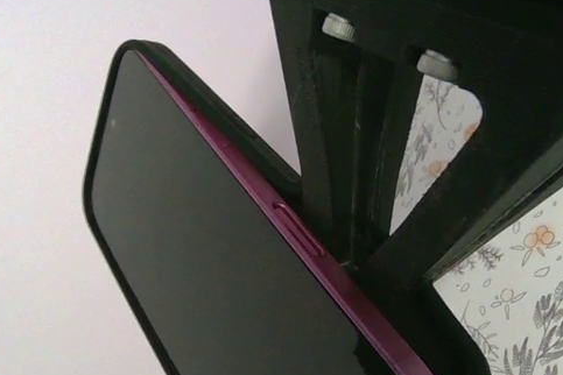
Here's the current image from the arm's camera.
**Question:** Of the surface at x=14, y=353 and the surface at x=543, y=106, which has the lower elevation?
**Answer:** The surface at x=14, y=353.

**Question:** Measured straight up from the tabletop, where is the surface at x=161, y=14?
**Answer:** 21.0 centimetres.

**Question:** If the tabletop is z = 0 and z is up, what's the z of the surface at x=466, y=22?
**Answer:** 23.3 centimetres.

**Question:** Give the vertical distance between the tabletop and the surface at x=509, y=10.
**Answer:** 23.2 centimetres.

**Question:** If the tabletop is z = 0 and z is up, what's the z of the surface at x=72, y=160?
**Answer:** 21.4 centimetres.

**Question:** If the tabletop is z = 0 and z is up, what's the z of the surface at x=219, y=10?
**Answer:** 17.6 centimetres.

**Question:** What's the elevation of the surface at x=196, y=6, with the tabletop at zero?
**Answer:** 19.2 centimetres.

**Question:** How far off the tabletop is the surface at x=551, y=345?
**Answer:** 0.0 centimetres.

